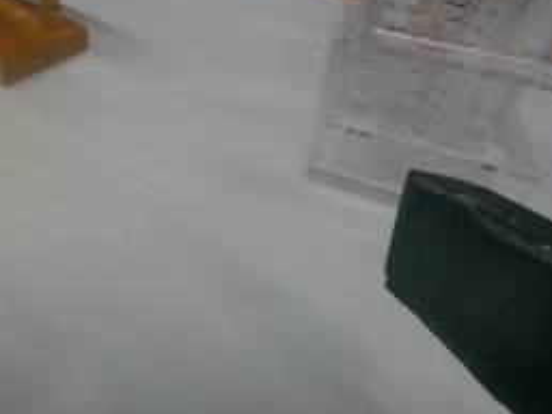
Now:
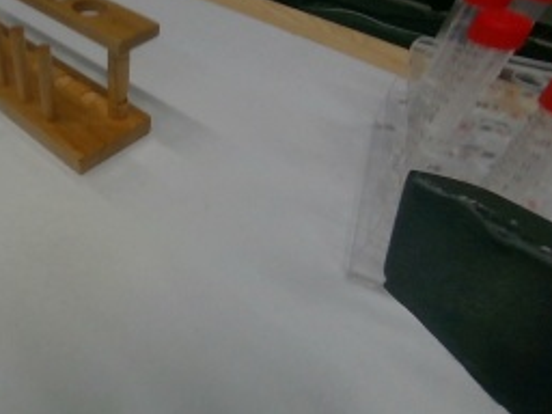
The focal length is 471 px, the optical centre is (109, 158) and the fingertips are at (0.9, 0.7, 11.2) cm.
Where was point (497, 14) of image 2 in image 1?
out of view
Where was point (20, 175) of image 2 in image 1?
out of view
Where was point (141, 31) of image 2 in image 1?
out of view
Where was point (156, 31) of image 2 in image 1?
out of view
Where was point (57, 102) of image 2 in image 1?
out of view
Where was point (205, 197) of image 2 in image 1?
[148, 106]
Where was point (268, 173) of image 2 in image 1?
[218, 84]
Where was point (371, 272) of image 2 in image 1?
[332, 168]
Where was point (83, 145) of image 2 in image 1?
[7, 53]
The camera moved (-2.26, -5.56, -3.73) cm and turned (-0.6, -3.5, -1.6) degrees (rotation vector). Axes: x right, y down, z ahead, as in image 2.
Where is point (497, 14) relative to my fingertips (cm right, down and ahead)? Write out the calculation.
Same point in image 1: out of view, so can't triangulate
Depth ~ 20.8 cm
Right of the camera ~ 17.3 cm
Down from the camera ~ -6.5 cm
Offset = (right, down, depth) - fingertips = (17.3, -6.5, 20.8) - (0.9, 0.7, 11.2) = (16.4, -7.2, 9.6) cm
Between the fingers? no
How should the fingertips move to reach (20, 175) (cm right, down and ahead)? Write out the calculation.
Same point in image 1: out of view, so can't triangulate
Depth ~ 30.9 cm
Right of the camera = (x - centre x) * depth / focal length = (20 - 109) * 30.9 / 471 = -5.8 cm
Down from the camera = (y - centre y) * depth / focal length = (175 - 158) * 30.9 / 471 = 1.1 cm
Offset = (right, down, depth) - fingertips = (-5.8, 1.1, 30.9) - (0.9, 0.7, 11.2) = (-6.7, 0.4, 19.7) cm
Between the fingers? no
